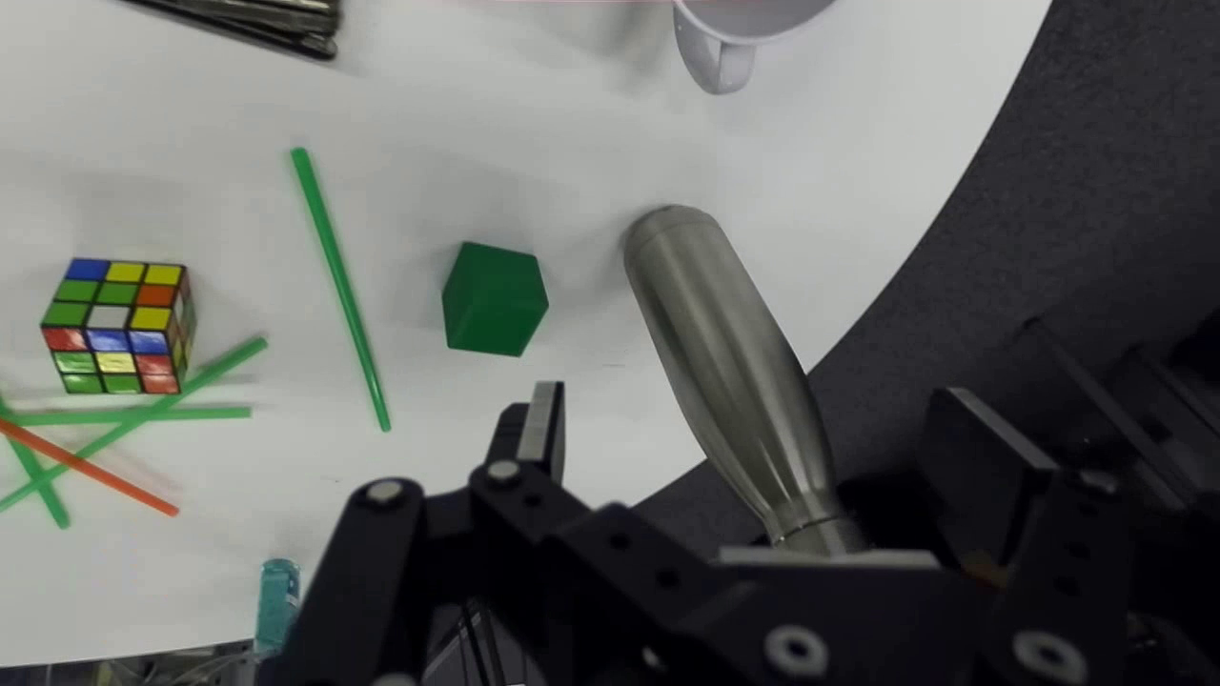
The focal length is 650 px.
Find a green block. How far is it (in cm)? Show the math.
Position in the image: (493, 298)
Endpoints: (488, 353), (502, 249)
Size in pixels = √((502 - 488)² + (353 - 249)²) = 105 px
Physical size ≈ 6.6 cm
Depth = focal length · physical size / size in pixels = 650 · 6.6 / 105 = 40.9 cm
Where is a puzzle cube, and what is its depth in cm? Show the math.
Position in the image: (120, 312)
Endpoints: (117, 392), (119, 261)
Size in pixels = √((119 - 117)² + (392 - 261)²) = 131 px
Physical size ≈ 7.3 cm
Depth = focal length · physical size / size in pixels = 650 · 7.3 / 131 = 36.2 cm
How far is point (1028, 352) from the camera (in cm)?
217.5
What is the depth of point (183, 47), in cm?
29.2
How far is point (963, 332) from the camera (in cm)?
199.0
